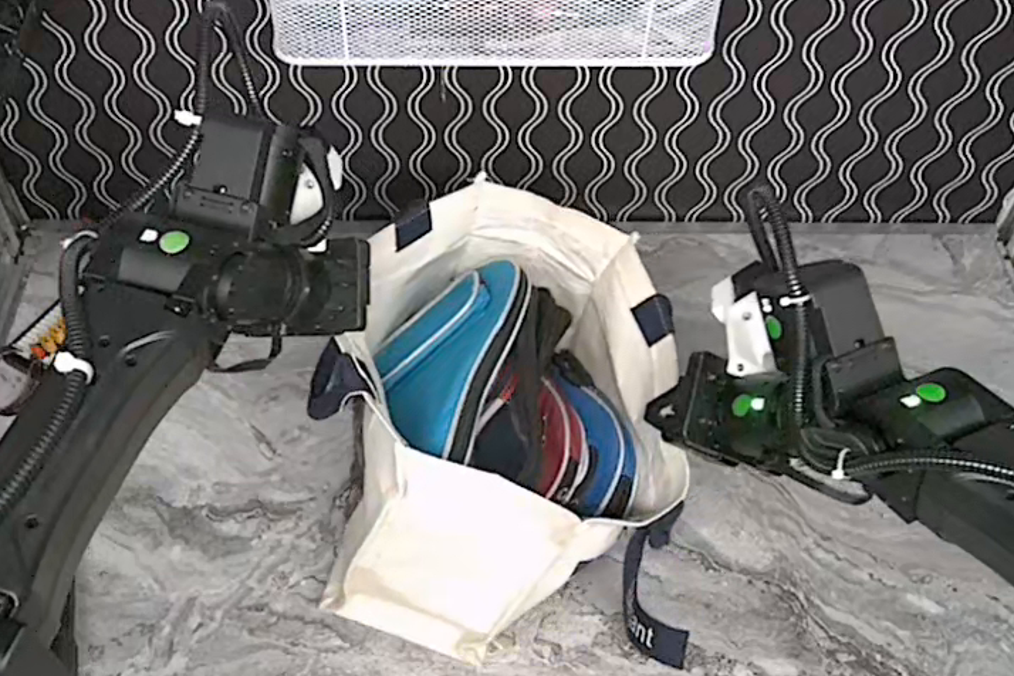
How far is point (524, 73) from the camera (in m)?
1.120
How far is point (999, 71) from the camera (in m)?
1.108
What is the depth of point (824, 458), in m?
0.612
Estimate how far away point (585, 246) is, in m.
0.890
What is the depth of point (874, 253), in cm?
120.8
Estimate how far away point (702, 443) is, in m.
0.736
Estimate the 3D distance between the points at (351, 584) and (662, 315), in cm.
33.1
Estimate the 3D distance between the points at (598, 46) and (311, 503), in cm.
49.5
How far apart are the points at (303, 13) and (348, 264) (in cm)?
29.0
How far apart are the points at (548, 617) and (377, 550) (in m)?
0.204
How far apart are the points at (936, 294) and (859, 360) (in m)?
0.616
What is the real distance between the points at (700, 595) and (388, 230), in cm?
42.9
